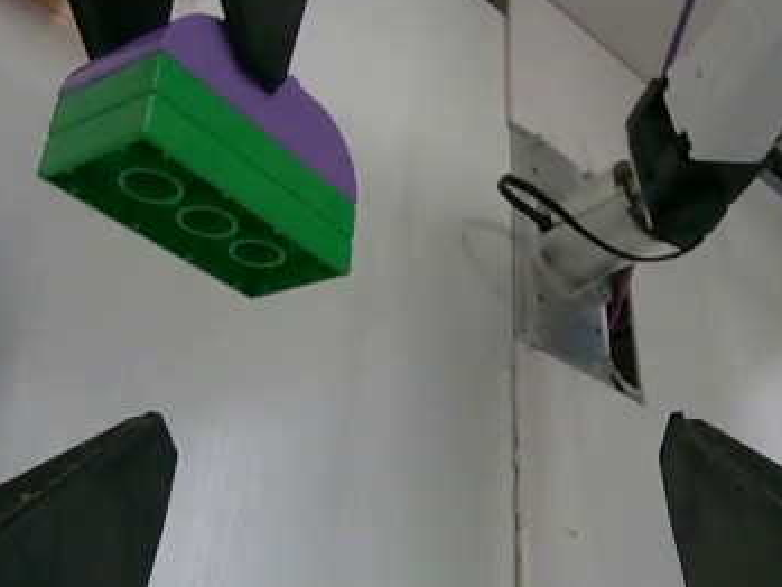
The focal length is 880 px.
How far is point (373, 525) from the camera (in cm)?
43.9
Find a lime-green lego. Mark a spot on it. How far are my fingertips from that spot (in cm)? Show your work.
Where the fingertips would meet: at (412, 440), depth ≈ 14.9 cm
Lime-green lego: at (146, 144), depth ≈ 16.6 cm
Forward = object depth - fingertip depth = 16.6 - 14.9 = 1.7 cm
Right of the fingertips ≈ -5.1 cm
Down from the fingertips ≈ -5.4 cm
Distance = sqrt(forward^2 + right^2 + down^2) = sqrt(1.7^2 + (-5.1)^2 + (-5.4)^2) = 7.6 cm
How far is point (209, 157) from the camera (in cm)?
17.8
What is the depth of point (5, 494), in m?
0.108
